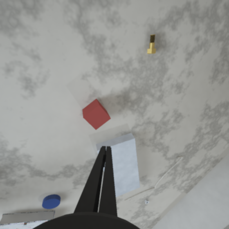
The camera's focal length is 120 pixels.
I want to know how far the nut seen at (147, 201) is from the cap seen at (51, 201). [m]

around 0.371 m

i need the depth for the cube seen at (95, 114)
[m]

around 0.225 m

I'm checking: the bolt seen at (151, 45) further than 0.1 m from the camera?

yes

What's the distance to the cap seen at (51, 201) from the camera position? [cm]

around 33.2 cm

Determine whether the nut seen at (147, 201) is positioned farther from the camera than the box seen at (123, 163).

yes

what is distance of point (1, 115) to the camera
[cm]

around 21.7 cm

